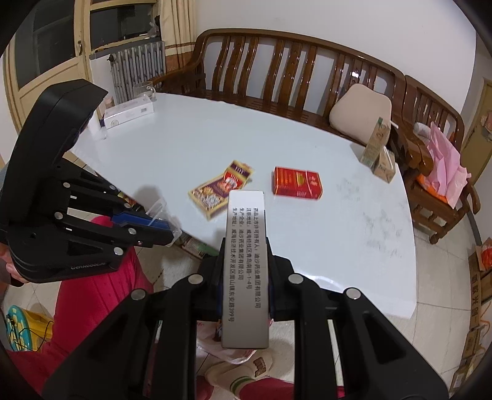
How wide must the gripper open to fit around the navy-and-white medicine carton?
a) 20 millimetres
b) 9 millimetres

a

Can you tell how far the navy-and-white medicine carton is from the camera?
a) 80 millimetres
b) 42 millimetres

a

